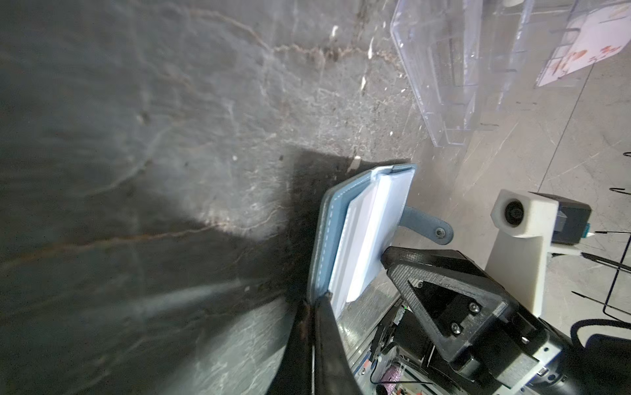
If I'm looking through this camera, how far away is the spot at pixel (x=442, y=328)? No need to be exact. 18 centimetres
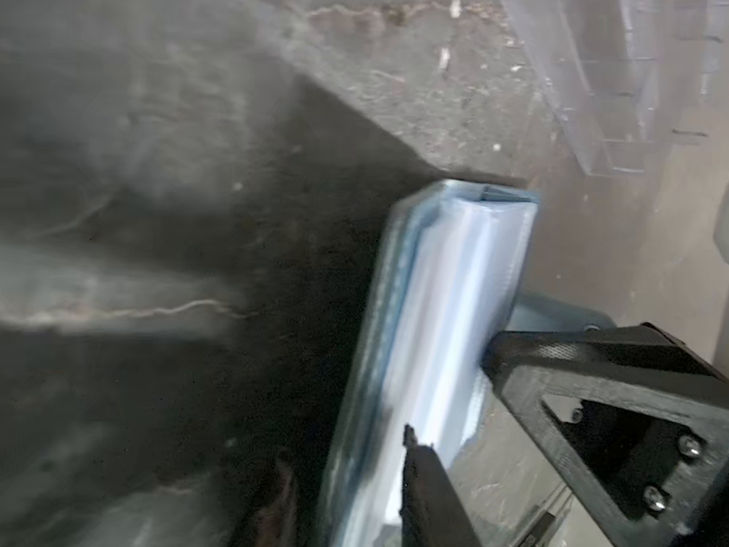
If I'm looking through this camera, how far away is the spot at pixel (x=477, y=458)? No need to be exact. 28 centimetres
